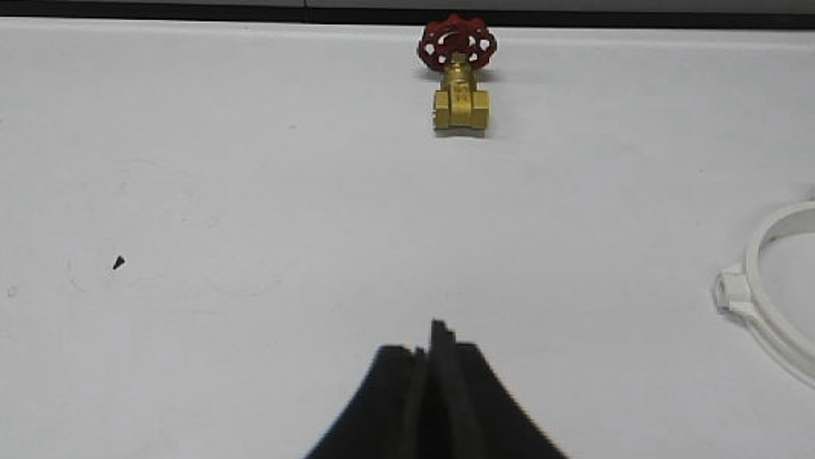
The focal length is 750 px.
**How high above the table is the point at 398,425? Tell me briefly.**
Measured up from the table, the point at 398,425 is at 231 mm.

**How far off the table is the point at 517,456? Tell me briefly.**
Relative to the table, the height of the point at 517,456 is 238 mm.

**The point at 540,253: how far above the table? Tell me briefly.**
The point at 540,253 is 0 mm above the table.

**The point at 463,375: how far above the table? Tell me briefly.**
The point at 463,375 is 221 mm above the table.

